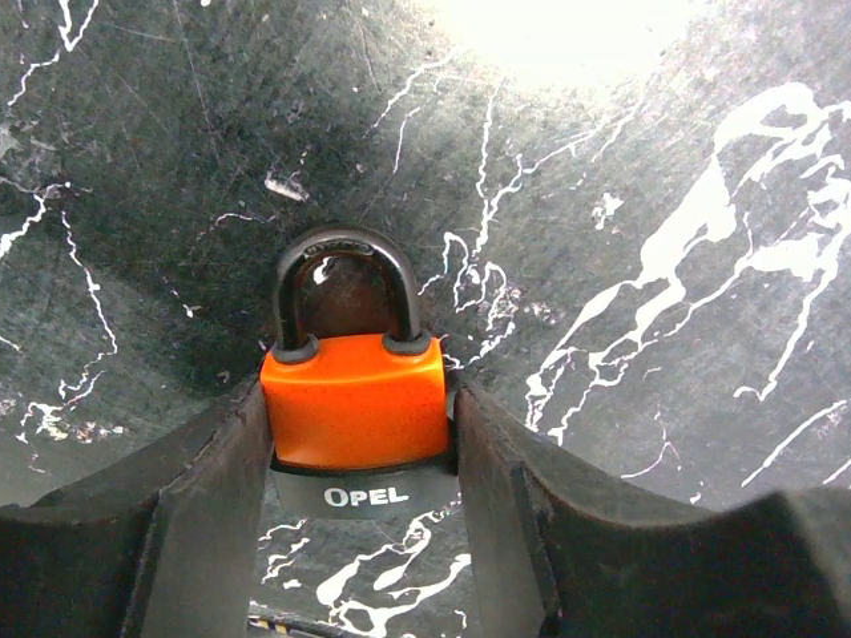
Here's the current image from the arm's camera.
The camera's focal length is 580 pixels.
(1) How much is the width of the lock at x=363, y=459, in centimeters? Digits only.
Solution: 4.1
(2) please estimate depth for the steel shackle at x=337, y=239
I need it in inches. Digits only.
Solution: 4.8
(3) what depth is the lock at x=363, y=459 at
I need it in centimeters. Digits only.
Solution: 13.2
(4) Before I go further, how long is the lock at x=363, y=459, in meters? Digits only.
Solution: 0.068
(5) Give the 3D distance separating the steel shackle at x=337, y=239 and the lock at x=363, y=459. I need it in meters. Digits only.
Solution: 0.050
